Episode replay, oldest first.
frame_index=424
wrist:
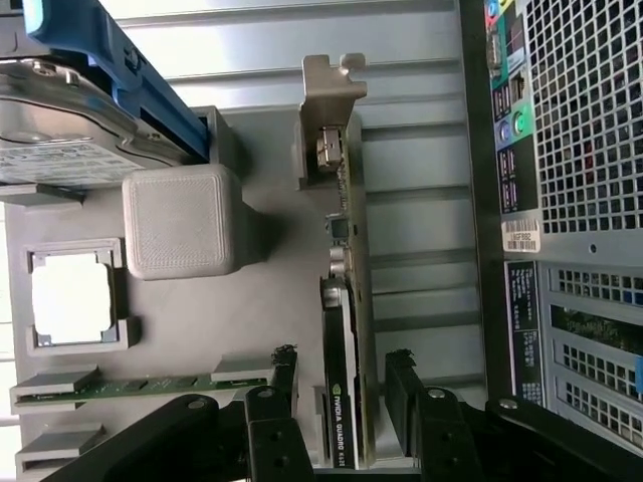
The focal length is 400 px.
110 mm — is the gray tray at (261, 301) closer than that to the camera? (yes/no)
no

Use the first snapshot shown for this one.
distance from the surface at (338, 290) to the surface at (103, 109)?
107 mm

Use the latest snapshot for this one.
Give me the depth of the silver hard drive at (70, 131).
127 mm

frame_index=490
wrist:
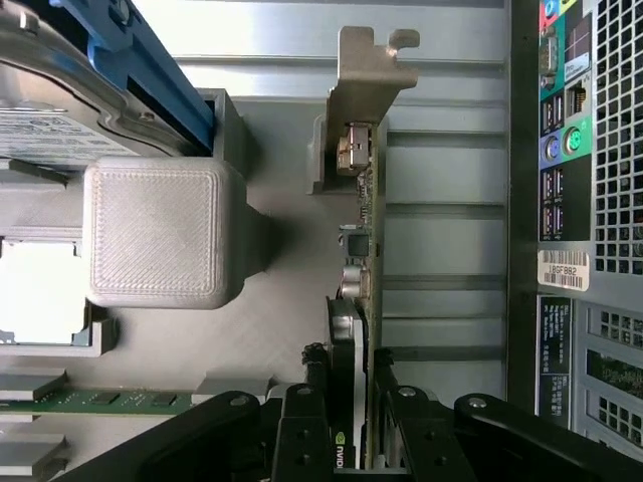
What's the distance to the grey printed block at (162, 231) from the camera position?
71 mm

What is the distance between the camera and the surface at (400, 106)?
218 mm

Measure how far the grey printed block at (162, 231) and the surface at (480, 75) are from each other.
209 mm

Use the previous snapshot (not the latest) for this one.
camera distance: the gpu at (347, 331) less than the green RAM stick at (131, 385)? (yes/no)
yes

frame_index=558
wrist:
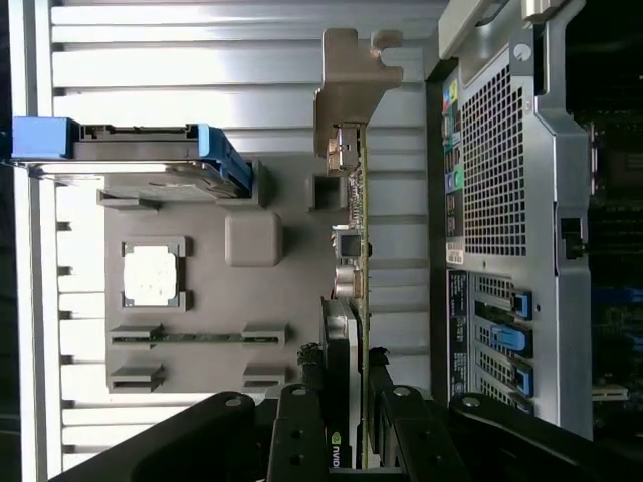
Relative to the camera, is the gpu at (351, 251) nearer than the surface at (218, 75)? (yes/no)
yes

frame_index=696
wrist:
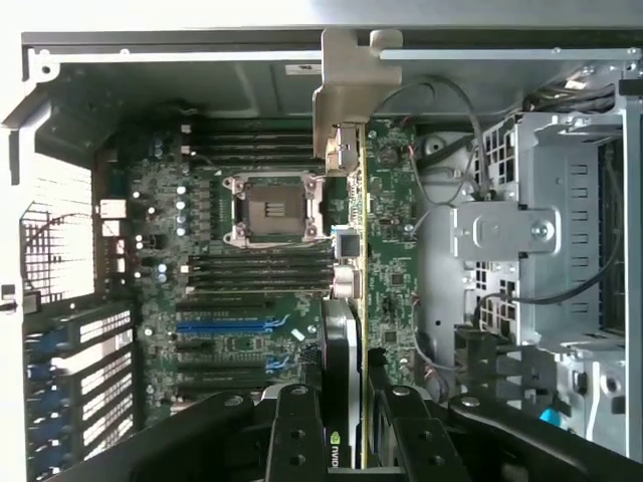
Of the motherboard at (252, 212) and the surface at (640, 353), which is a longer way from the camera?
the motherboard at (252, 212)

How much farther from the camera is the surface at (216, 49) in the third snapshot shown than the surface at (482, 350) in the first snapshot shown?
111 mm

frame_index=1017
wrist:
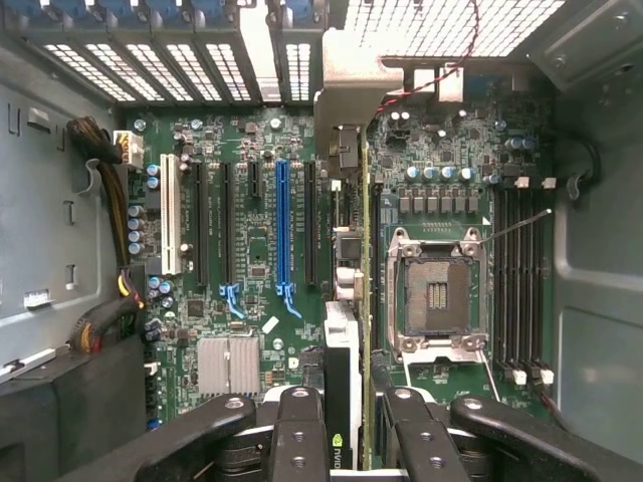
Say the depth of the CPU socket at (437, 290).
300 mm

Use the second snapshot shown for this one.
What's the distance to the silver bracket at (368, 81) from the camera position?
94 mm

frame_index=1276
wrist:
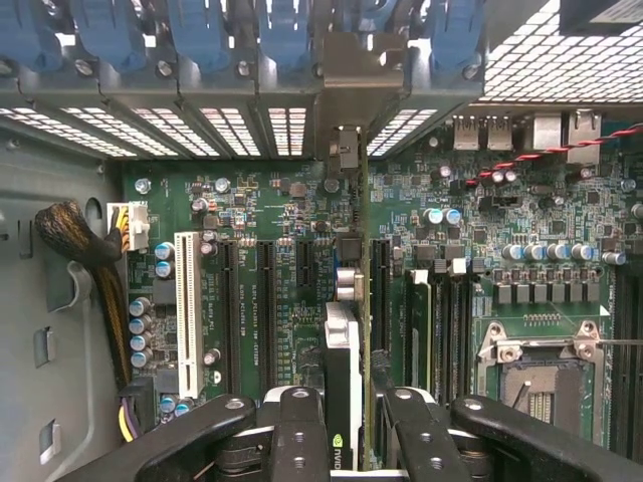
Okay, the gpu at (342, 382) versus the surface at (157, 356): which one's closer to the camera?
the gpu at (342, 382)

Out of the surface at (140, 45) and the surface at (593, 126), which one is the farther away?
the surface at (593, 126)

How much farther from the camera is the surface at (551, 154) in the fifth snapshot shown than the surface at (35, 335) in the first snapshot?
79 mm

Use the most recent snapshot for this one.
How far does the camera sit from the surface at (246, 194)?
215 mm

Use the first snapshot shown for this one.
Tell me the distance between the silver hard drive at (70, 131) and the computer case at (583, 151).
190 mm

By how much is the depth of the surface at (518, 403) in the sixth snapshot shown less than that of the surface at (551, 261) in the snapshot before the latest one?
79 mm

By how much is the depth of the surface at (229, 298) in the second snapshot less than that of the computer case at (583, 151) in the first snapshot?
83 mm

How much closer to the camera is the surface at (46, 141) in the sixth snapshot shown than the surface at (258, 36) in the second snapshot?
68 mm

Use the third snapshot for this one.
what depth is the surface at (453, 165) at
316 mm

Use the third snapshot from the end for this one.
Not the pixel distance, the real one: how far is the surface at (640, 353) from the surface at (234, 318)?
328 mm

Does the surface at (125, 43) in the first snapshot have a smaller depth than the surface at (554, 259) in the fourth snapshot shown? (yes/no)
yes

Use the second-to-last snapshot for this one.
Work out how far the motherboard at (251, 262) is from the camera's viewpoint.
297 mm

